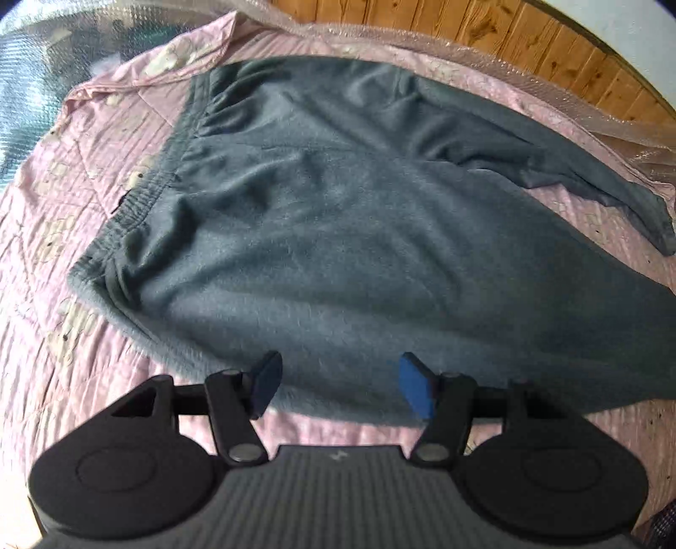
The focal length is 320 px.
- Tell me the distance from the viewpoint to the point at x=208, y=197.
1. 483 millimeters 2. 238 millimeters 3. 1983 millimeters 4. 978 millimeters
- 2
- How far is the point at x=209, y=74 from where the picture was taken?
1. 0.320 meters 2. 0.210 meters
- 1
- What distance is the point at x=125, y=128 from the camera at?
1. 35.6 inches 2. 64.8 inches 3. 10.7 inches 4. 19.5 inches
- 3
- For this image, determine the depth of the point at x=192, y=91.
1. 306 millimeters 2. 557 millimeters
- 1
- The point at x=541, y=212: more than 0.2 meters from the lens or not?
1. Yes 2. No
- 1
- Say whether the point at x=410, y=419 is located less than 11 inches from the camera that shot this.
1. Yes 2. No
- 1
